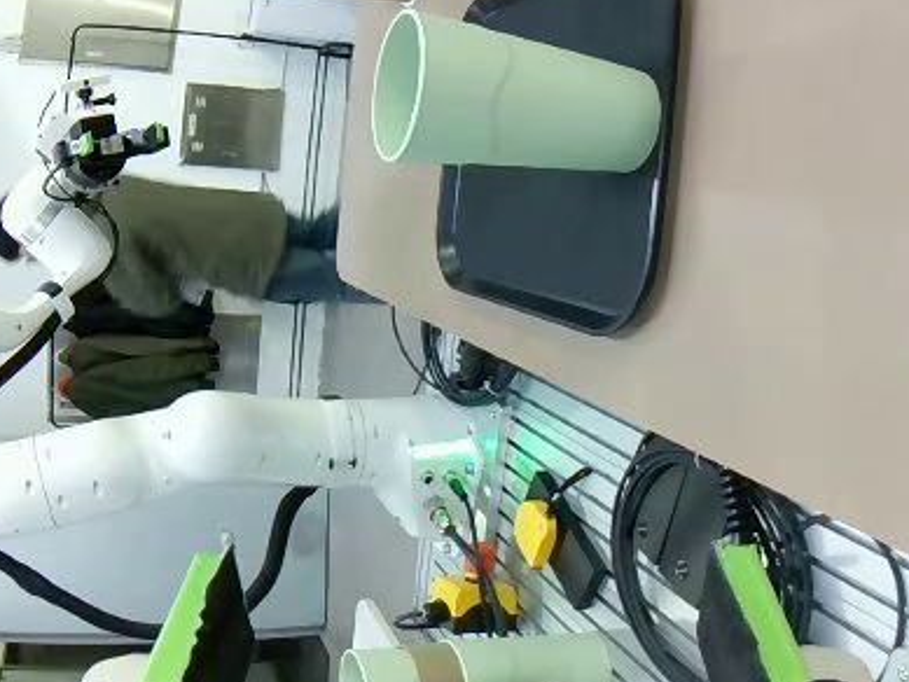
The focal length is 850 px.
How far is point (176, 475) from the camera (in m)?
0.913
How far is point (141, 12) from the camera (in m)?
3.954
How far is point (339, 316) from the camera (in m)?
4.319
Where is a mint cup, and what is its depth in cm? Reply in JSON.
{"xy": [466, 92], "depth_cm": 43.4}
